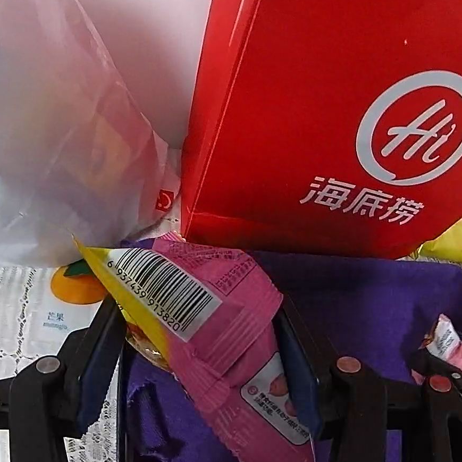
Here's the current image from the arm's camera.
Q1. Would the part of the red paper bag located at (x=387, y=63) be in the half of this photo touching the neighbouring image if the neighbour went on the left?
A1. No.

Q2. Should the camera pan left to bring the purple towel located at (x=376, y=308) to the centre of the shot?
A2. No.

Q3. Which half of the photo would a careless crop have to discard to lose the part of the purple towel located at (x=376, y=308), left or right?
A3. Right.

